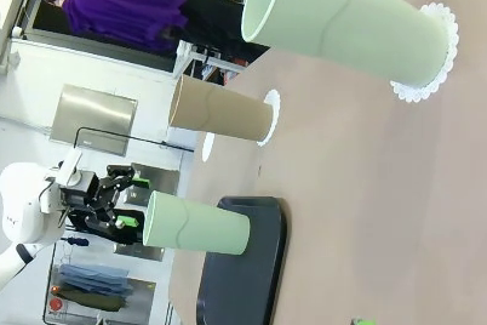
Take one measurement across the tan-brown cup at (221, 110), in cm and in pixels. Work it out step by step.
Real size ≈ 7.3 cm
Endpoints: (217, 133), (226, 88)
Apparent size = √((226 - 217)² + (133 - 88)²) = 46 px
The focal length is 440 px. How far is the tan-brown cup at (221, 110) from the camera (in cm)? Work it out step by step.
Depth = focal length · real size / apparent size = 440 · 7.3 / 46 = 69.8 cm
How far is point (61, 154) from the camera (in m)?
4.29
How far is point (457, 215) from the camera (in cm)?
28.6
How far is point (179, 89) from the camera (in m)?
0.64
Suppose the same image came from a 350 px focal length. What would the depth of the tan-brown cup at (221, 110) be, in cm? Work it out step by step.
Depth = focal length · real size / apparent size = 350 · 7.3 / 46 = 55.5 cm
